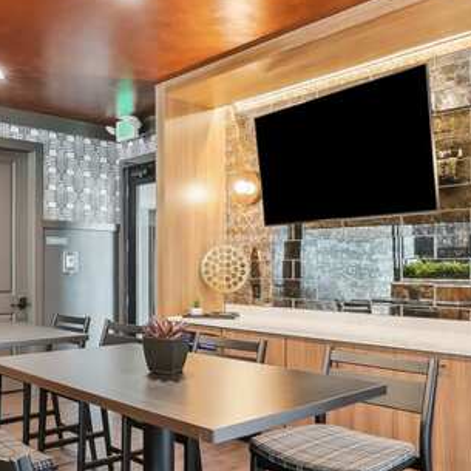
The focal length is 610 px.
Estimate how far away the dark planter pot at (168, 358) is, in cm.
200.8
